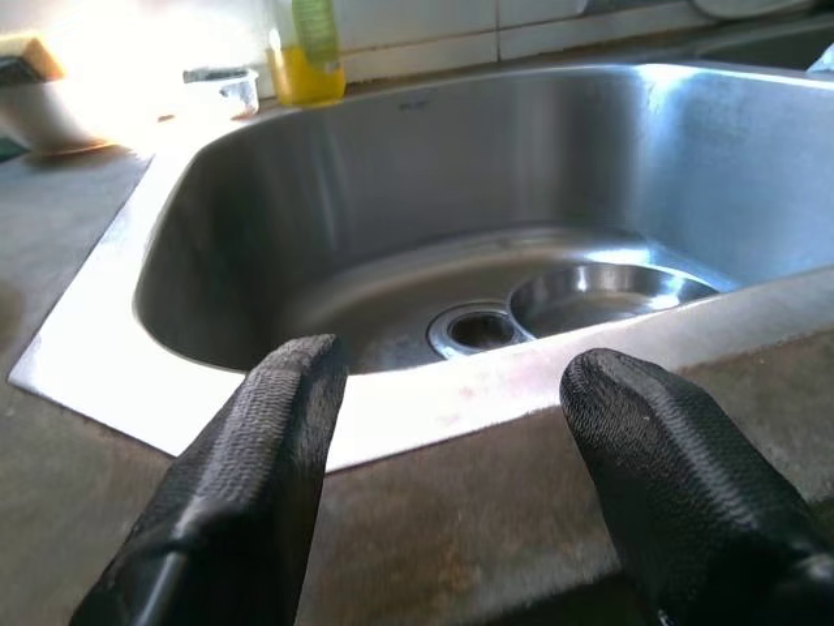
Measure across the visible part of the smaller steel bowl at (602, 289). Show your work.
Physical size ~ 16.7 cm
Edge pixels: (510, 311), (682, 272)
Size in pixels = sqrt((682 - 510)**2 + (311 - 272)**2) = 176 px
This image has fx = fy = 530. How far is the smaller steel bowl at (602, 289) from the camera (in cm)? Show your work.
Depth = focal length * physical size / size in pixels = 530 * 16.7 / 176 = 50.3 cm
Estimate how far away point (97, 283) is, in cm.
21.4
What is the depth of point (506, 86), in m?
0.546
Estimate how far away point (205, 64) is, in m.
0.529
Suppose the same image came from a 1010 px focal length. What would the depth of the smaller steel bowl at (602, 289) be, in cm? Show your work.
Depth = focal length * physical size / size in pixels = 1010 * 16.7 / 176 = 95.8 cm
